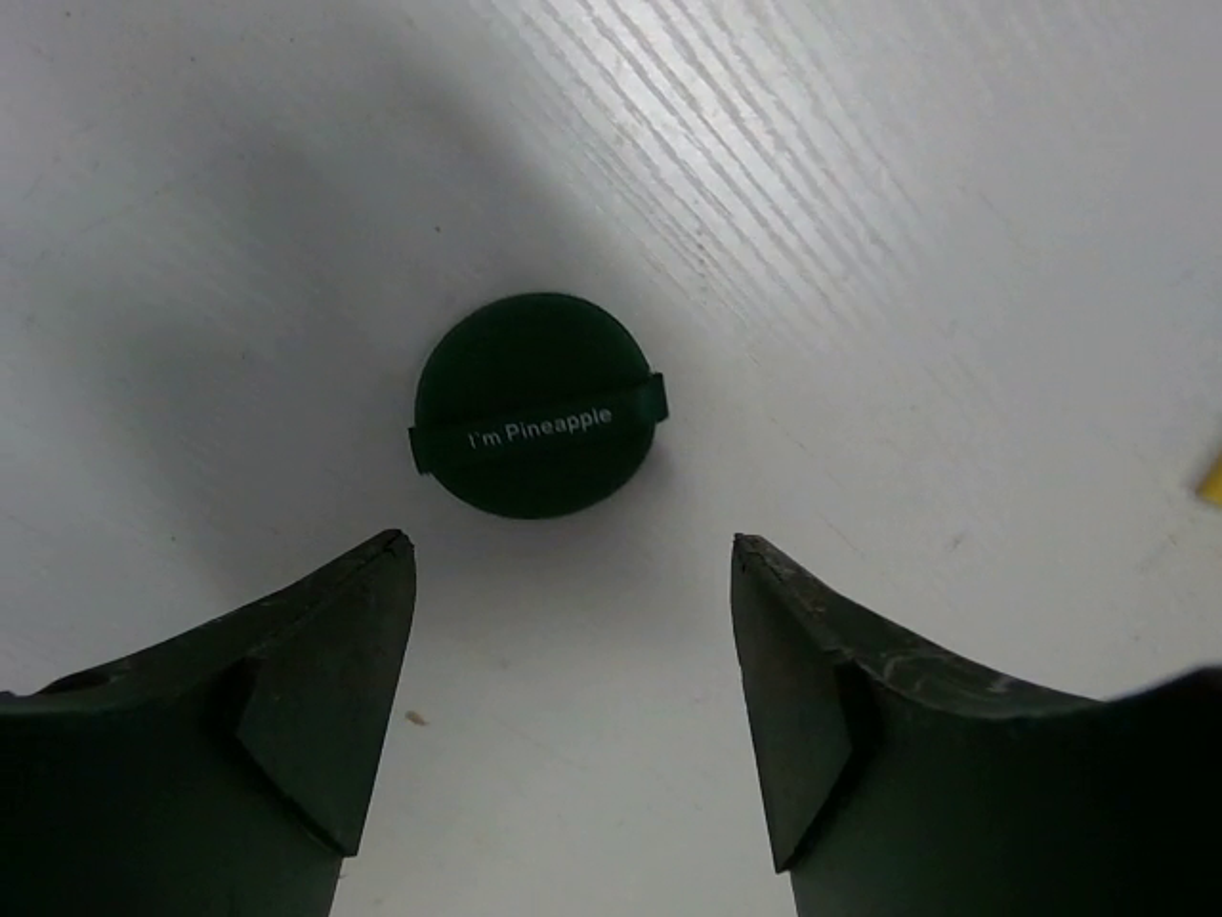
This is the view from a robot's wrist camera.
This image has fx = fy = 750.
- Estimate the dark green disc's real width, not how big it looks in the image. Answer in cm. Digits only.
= 5.1
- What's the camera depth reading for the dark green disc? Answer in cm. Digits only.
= 15.5
